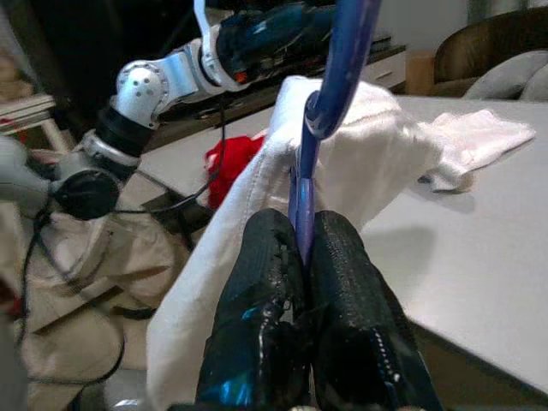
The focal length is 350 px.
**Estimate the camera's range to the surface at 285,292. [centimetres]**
6.1 centimetres

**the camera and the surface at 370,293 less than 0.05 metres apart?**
no

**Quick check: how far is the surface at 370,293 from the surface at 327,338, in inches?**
0.4 inches

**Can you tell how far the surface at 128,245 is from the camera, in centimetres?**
87.4 centimetres

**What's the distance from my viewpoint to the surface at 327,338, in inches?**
2.3 inches

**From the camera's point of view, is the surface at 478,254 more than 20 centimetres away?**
yes

